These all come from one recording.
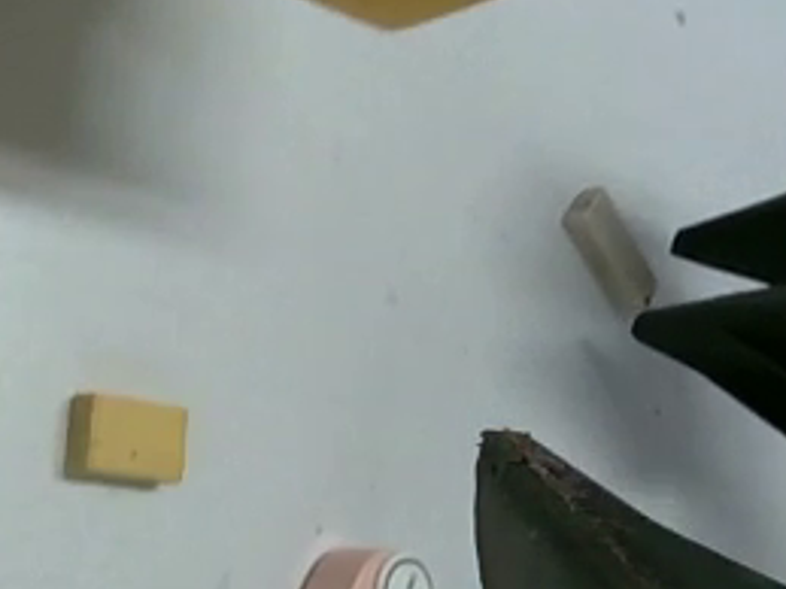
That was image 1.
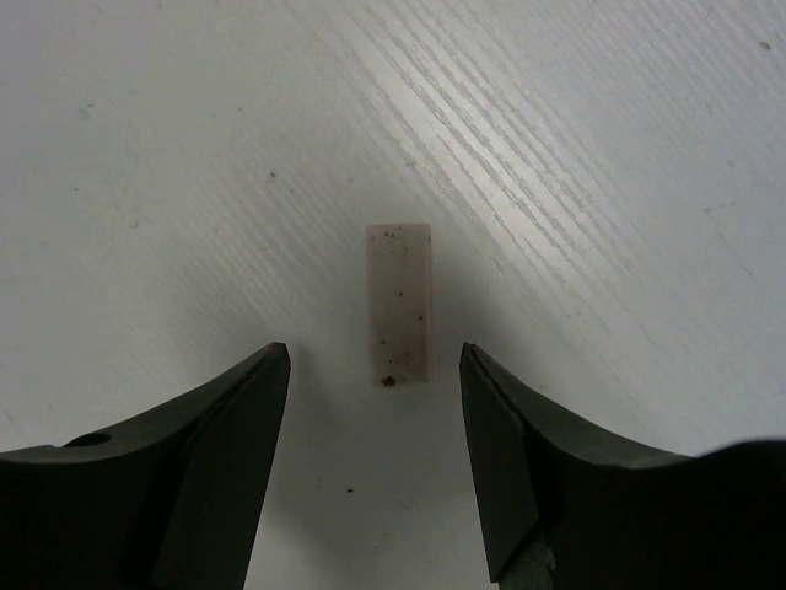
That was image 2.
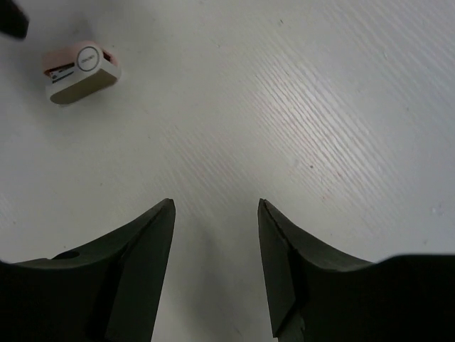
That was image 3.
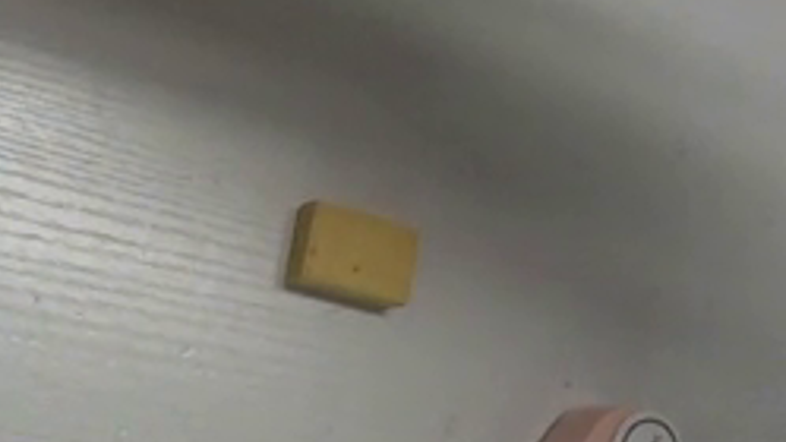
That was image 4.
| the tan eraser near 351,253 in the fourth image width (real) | 0.035 metres |
